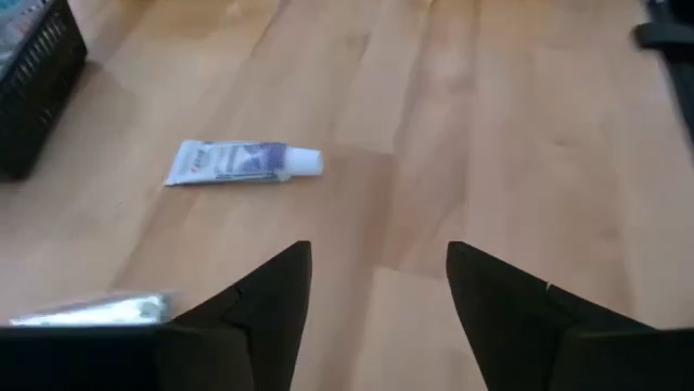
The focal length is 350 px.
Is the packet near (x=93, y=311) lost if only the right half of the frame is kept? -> Yes
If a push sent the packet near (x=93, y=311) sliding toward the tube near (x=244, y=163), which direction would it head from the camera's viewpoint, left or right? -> Right
